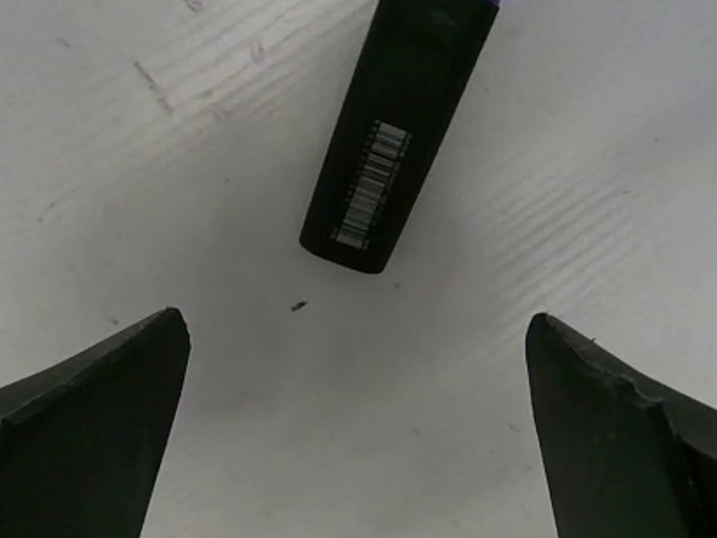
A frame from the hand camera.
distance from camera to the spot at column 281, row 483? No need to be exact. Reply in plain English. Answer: The range from the camera to the spot at column 281, row 483 is 21 centimeters.
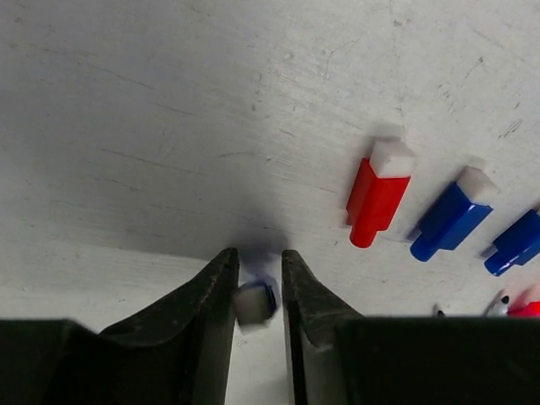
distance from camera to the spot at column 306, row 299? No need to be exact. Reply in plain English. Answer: The range from the camera to the spot at column 306, row 299 is 9 centimeters.
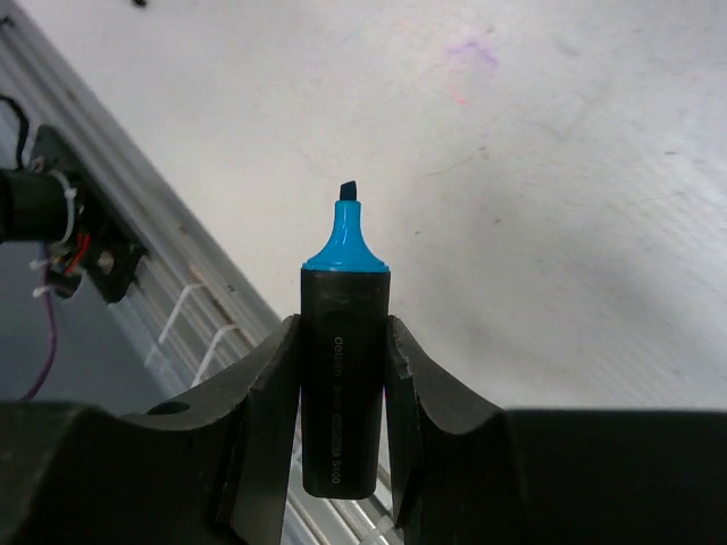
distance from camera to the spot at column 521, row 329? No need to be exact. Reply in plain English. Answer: The range from the camera to the spot at column 521, row 329 is 21 centimeters.
